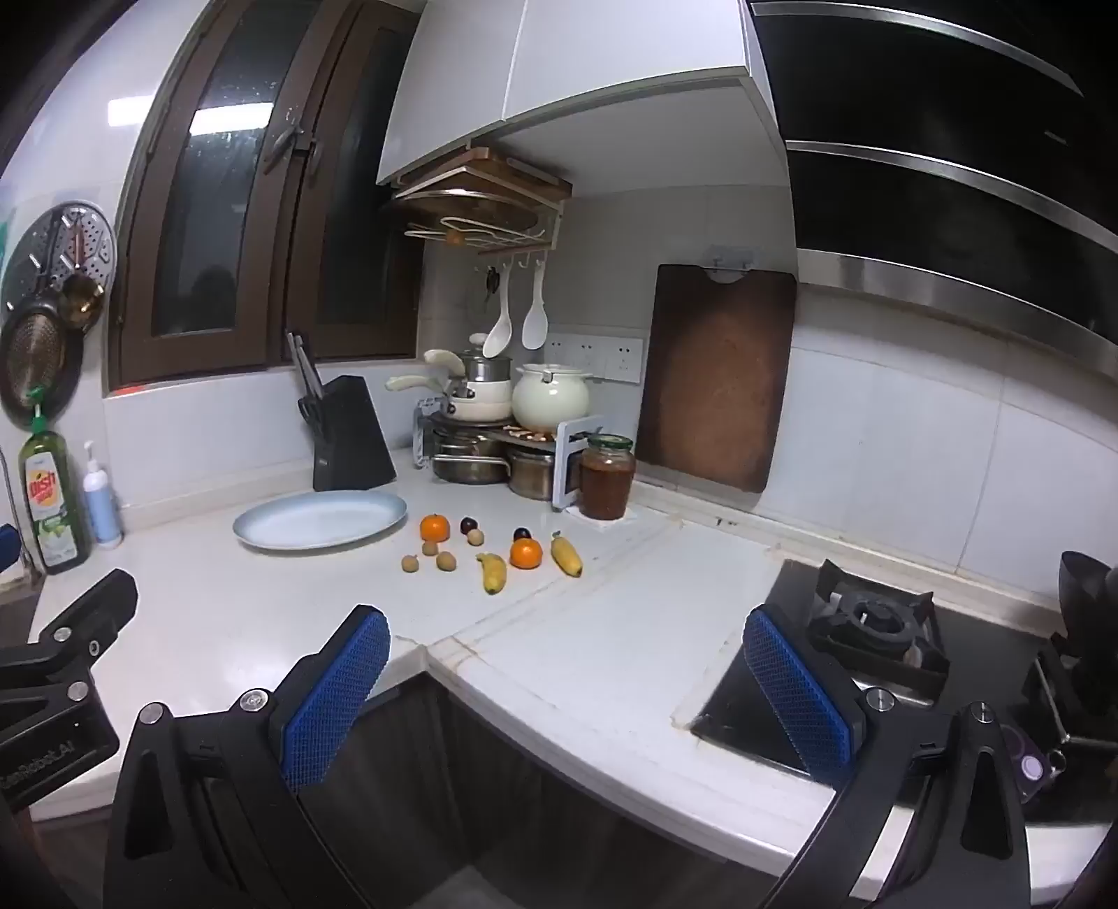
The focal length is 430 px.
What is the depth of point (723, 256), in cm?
68.0
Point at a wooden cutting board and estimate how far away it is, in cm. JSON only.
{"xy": [720, 342], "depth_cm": 70.5}
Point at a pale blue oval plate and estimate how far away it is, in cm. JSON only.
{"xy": [300, 522], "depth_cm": 64.2}
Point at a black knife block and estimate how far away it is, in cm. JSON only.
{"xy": [351, 449], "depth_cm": 77.2}
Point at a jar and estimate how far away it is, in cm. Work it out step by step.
Location: (607, 459)
Edge pixels: (606, 520), (609, 434)
Span in pixels = √((609 - 606)² + (520 - 434)²) = 86 px
Real span ≈ 15.5 cm
Depth = focal length × real span / span in pixels = 430 × 15.5 / 86 = 77.5 cm
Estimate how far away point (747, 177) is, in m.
0.584
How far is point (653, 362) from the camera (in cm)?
79.2
